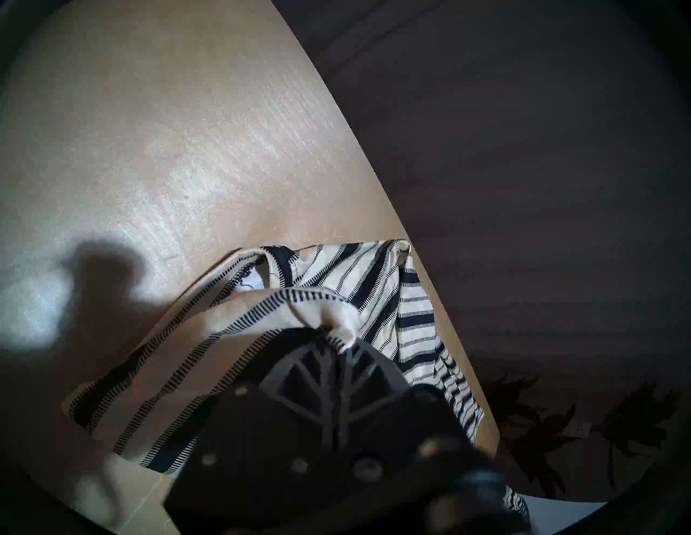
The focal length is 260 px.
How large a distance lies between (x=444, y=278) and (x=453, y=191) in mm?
409

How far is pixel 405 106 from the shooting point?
2.368 ft

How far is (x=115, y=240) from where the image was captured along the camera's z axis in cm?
14.0

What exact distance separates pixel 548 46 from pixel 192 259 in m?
0.798

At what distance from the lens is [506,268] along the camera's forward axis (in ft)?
2.982

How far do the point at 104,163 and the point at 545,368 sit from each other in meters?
1.611

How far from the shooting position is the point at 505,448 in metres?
1.079

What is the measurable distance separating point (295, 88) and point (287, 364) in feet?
0.868

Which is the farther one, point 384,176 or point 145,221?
point 384,176

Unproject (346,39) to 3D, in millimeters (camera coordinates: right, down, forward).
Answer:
(14, -639, 657)

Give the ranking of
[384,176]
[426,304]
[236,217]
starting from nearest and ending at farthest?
[236,217]
[426,304]
[384,176]

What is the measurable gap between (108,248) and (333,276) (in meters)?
0.176

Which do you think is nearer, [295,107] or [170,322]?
[170,322]

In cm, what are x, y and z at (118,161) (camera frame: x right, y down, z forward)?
(-14.0, -6.6, 14.1)

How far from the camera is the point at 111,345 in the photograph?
13.4cm

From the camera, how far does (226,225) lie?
19.2 cm

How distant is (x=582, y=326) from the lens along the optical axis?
0.877 m

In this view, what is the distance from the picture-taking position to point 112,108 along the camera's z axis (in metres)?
0.135

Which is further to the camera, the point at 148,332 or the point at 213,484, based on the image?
the point at 148,332

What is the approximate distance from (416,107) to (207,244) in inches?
29.61

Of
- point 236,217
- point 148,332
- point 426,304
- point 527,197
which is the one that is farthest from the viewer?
point 527,197

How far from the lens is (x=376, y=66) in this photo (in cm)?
68.0

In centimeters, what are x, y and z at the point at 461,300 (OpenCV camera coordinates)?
(52.9, 15.3, 113.3)
